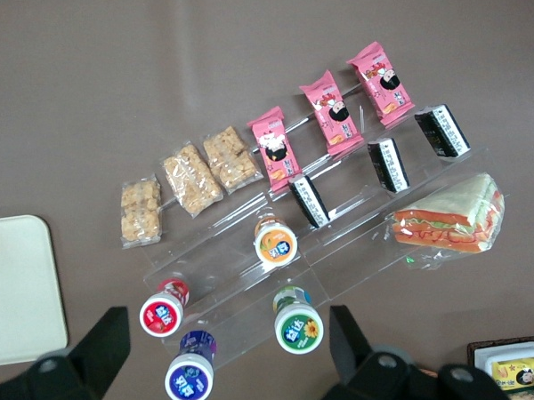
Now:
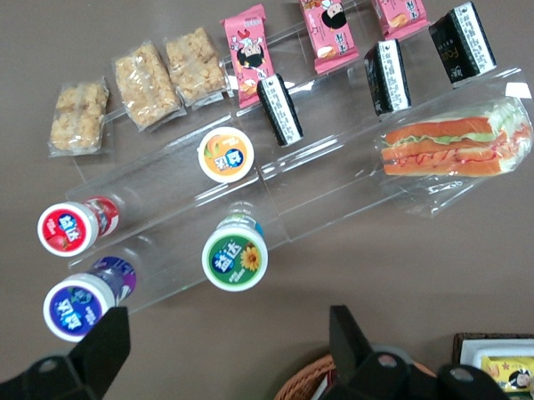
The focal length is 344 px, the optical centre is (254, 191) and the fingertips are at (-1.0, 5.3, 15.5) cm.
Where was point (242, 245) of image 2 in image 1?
[304, 320]
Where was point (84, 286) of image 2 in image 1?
[193, 364]
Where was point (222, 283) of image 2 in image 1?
[292, 349]
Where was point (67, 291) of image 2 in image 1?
[181, 369]
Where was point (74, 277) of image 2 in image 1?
[183, 358]
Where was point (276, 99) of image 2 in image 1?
[306, 195]
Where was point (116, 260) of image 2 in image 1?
[200, 333]
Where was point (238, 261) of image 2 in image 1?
[303, 332]
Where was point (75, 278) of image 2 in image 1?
[184, 359]
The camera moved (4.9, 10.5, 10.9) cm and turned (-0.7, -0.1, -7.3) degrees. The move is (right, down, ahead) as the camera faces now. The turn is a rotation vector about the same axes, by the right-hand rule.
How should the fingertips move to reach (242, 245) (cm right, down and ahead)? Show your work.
In image 1: (304, 320)
Lens distortion: small
Without the rotation = (304, 320) rotated by (0.7, 0.1, 7.3) degrees = (288, 321)
Disparity in y = 321 - 245 = 76 px
Pixels from centre = 321 - 191 = 130 px
Depth = (focal length * move down - pixels from centre * move ahead) / disparity = (344 * 10.5 - 130 * 10.9) / 76 = (3612 - 1417) / 76 = 2195 / 76 = 28.9 cm
Right of the camera = (x - centre x) * depth / focal length = (242 - 254) * 28.9 / 344 = -1.0 cm
Down from the camera = (y - centre y) * depth / focal length = (245 - 191) * 28.9 / 344 = 4.5 cm
From the fingertips = (right, down, depth) - fingertips = (-1.0, 4.5, 28.9) - (-1.0, 5.3, 15.5) = (0.0, -0.8, 13.4) cm
If I closed now, would that point be between the fingertips? no
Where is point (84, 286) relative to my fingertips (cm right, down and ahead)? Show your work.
In image 1: (193, 364)
Lens distortion: small
Without the rotation = (193, 364) rotated by (0.7, 0.1, 7.3) degrees = (173, 350)
Disparity in x = 173 - 84 = 89 px
Pixels from centre = 173 - 254 = -81 px
Depth = (focal length * move right - pixels from centre * move ahead) / disparity = (344 * 4.9 - (-81) * 10.9) / 89 = (1685.6 - (-882.9)) / 89 = 2568.5 / 89 = 28.9 cm
Right of the camera = (x - centre x) * depth / focal length = (84 - 254) * 28.9 / 344 = -14.3 cm
Down from the camera = (y - centre y) * depth / focal length = (286 - 191) * 28.9 / 344 = 8.0 cm
From the fingertips = (right, down, depth) - fingertips = (-14.3, 8.0, 28.9) - (-1.0, 5.3, 15.5) = (-13.3, 2.7, 13.4) cm
If I closed now, would that point be between the fingertips? no
